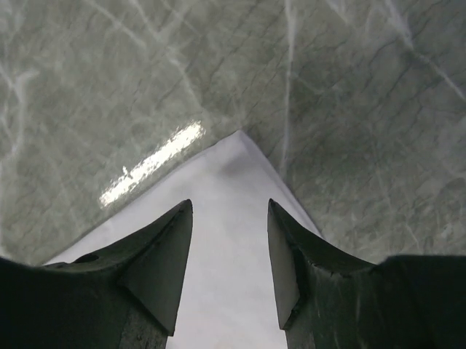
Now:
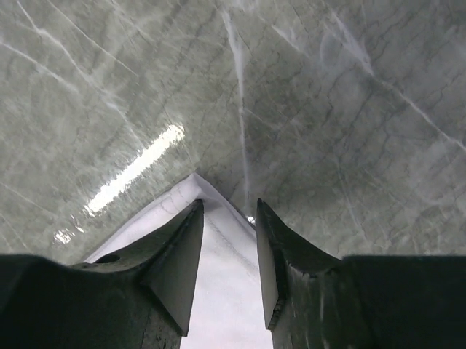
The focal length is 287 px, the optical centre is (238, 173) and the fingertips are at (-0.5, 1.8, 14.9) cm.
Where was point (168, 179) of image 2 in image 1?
[215, 133]
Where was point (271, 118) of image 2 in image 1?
[314, 83]
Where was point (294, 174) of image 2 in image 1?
[330, 137]
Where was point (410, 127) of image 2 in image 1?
[442, 100]
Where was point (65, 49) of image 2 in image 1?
[140, 8]
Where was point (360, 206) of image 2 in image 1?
[388, 173]
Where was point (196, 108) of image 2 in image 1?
[248, 69]
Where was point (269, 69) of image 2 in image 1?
[318, 37]
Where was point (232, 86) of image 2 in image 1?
[283, 50]
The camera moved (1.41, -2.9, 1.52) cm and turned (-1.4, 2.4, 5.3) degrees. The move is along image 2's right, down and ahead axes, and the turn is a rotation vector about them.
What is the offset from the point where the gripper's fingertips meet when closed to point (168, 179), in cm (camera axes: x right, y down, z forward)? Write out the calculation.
Match in image 1: (215, 133)
Lens distortion: small
Without the rotation = (215, 133) rotated by (1.4, -2.4, -5.3) degrees = (199, 129)
Shift in y = 129 - 179 = -50 px
Pixels from centre = 129 - 173 = -44 px
Depth = (focal length * move down - pixels from centre * move ahead) / shift = (287 * (-2.9) - (-44) * 1.52) / (-50) = (-832.3 - (-66.88)) / (-50) = -765.42 / (-50) = 15.3 cm
Right of the camera = (x - centre x) * depth / focal length = (168 - 238) * 15.3 / 287 = -3.7 cm
Down from the camera = (y - centre y) * depth / focal length = (179 - 173) * 15.3 / 287 = 0.3 cm
Offset = (right, down, depth) - fingertips = (-3.7, 0.3, 15.3) - (-0.5, 1.8, 14.9) = (-3.2, -1.5, 0.4) cm
Between the fingers? maybe
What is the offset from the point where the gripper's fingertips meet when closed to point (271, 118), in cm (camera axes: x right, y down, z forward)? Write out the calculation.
Match in image 1: (314, 83)
Lens distortion: small
Without the rotation = (314, 83) rotated by (1.4, -2.4, -5.3) degrees = (293, 70)
Shift in y = 70 - 118 = -48 px
Pixels from centre = 70 - 173 = -103 px
Depth = (focal length * move down - pixels from centre * move ahead) / shift = (287 * (-2.9) - (-103) * 1.52) / (-48) = (-832.3 - (-156.56)) / (-48) = -675.74 / (-48) = 14.1 cm
Right of the camera = (x - centre x) * depth / focal length = (271 - 238) * 14.1 / 287 = 1.6 cm
Down from the camera = (y - centre y) * depth / focal length = (118 - 173) * 14.1 / 287 = -2.7 cm
Offset = (right, down, depth) - fingertips = (1.6, -2.7, 14.1) - (-0.5, 1.8, 14.9) = (2.1, -4.5, -0.8) cm
Between the fingers? no
